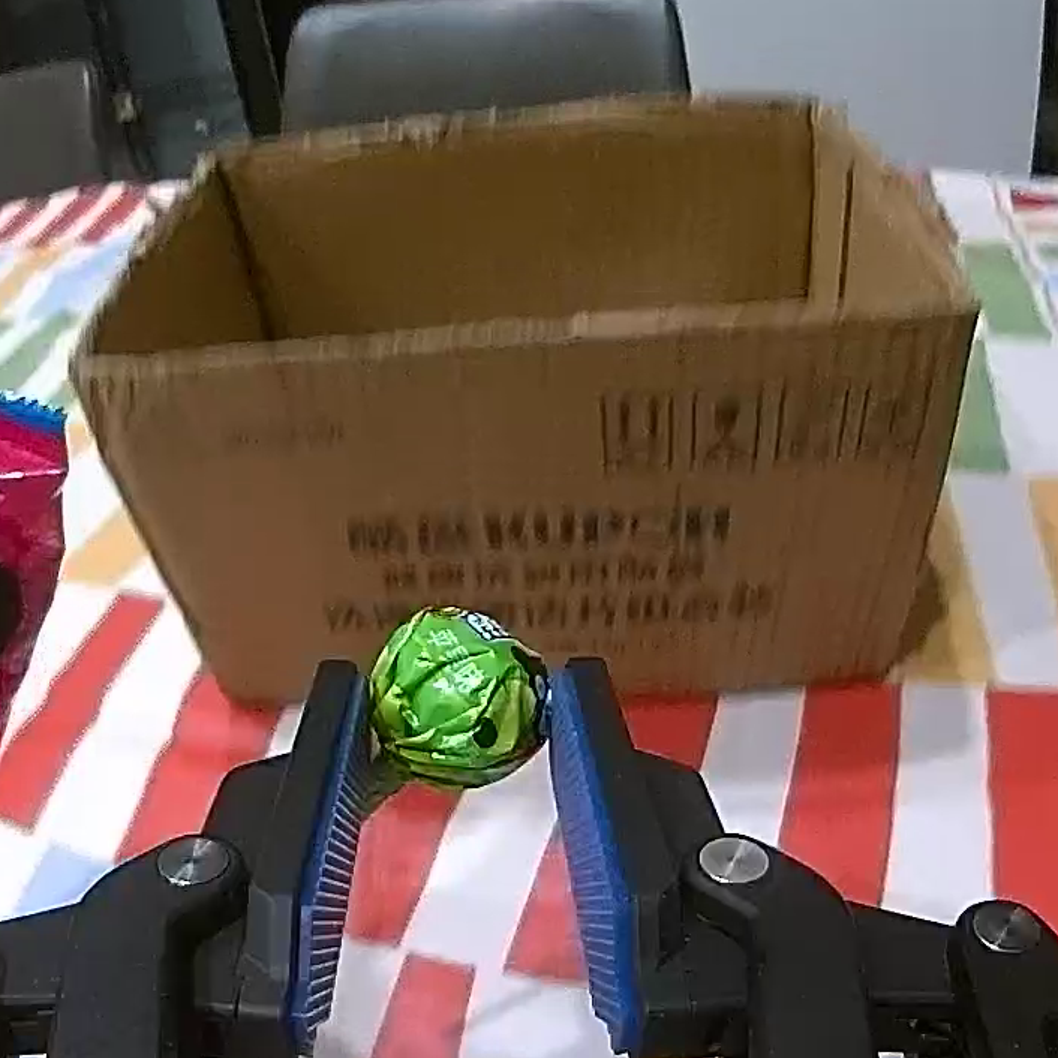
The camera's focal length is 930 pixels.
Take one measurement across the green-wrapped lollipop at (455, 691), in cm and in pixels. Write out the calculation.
Actual size ≈ 2.5 cm
Edge pixels: (455, 789), (456, 607)
Apparent size = √((456 − 455)² + (789 − 607)²) = 182 px
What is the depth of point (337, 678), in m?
0.114
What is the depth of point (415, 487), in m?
0.236
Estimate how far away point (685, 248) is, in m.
0.340
